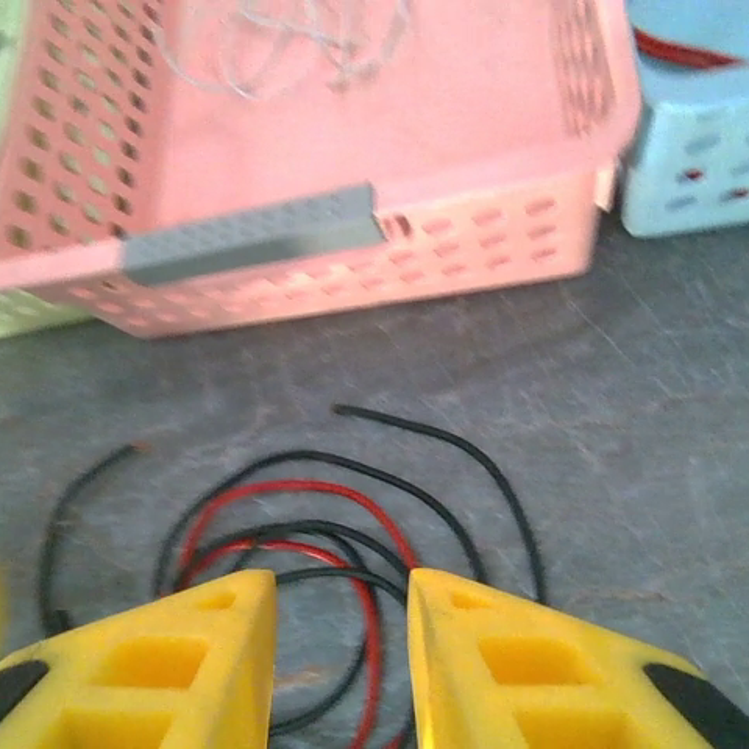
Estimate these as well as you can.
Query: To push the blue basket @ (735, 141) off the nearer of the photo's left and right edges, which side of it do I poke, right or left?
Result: Left
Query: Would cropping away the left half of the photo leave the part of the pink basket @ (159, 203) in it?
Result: No
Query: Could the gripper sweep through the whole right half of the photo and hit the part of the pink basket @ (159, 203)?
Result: No
